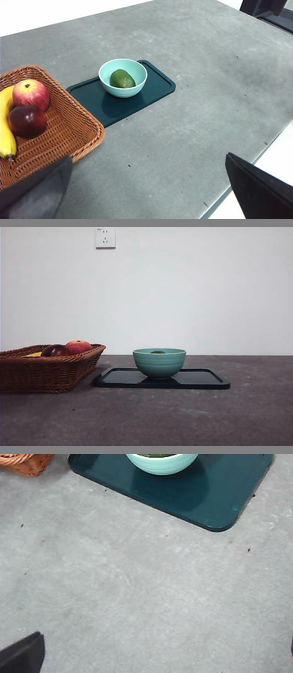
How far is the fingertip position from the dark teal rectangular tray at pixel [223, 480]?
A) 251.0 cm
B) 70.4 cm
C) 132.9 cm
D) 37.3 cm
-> D
